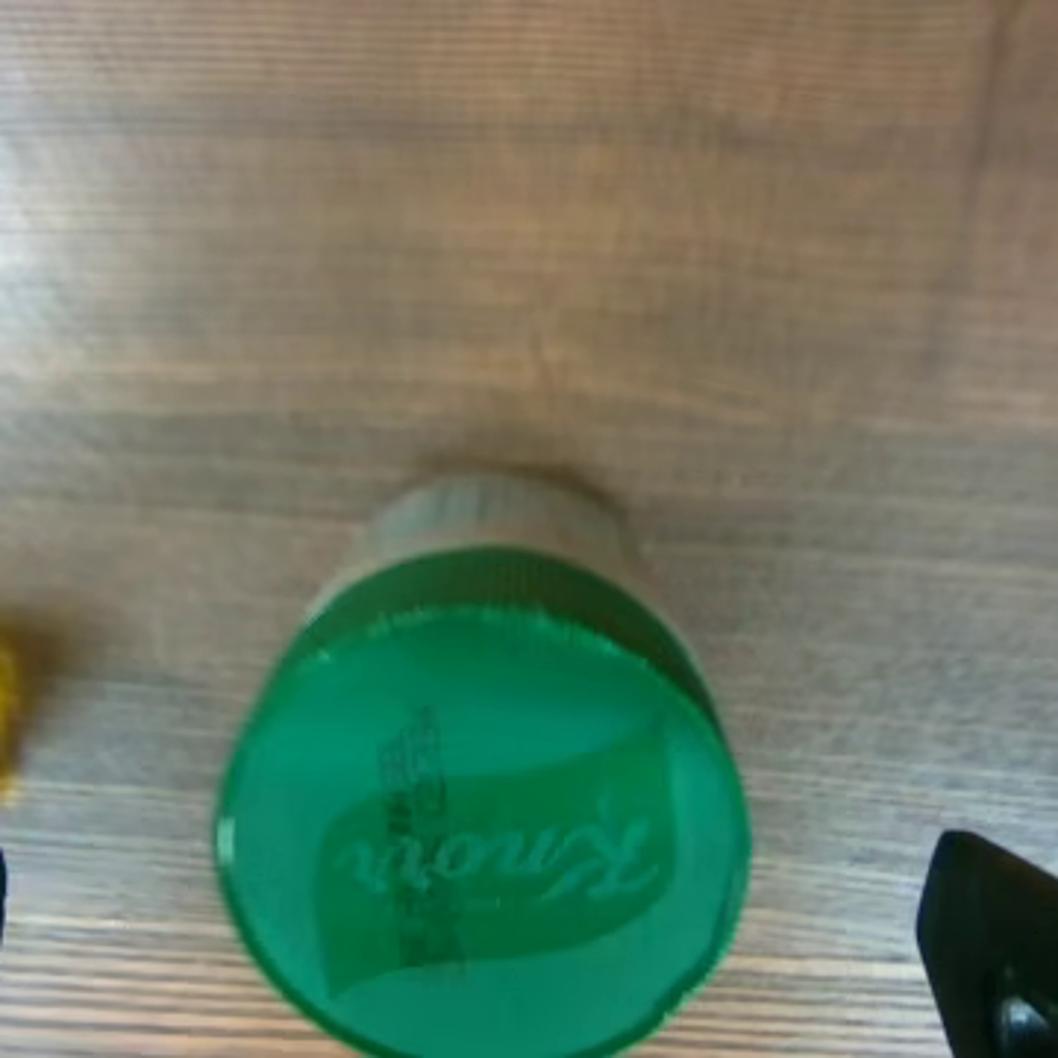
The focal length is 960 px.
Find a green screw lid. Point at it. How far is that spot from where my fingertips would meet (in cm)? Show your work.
Where the fingertips would meet: pixel (458, 877), depth ≈ 9.5 cm
Green screw lid: pixel (486, 836), depth ≈ 11.6 cm
Forward = object depth − fingertip depth = 11.6 − 9.5 = 2.1 cm
Right of the fingertips ≈ 0.3 cm
Down from the fingertips ≈ 0.3 cm
Distance = √(forward² + right² + down²) = √(2.1² + 0.3² + 0.3²) = 2.1 cm
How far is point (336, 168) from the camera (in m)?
0.177
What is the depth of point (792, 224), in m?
0.174
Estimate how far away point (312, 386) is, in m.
0.187
